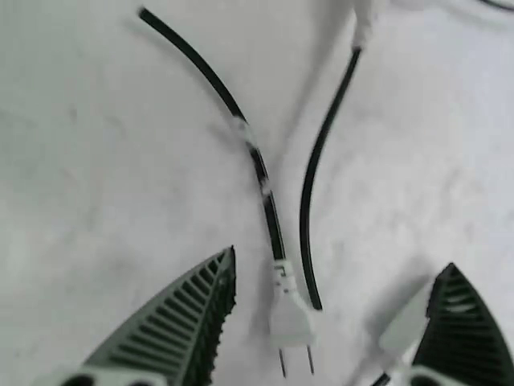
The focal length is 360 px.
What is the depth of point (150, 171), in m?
0.16
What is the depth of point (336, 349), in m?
0.18
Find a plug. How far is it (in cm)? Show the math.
Pixel: (291, 329)
Edges: (270, 320), (308, 315)
Size in pixels = sqrt((308 - 270)**2 + (320 - 315)**2) = 38 px
Actual size ~ 1.9 cm
Depth = focal length * actual size / size in pixels = 360 * 1.9 / 38 = 18.0 cm
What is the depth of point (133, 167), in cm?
15.6
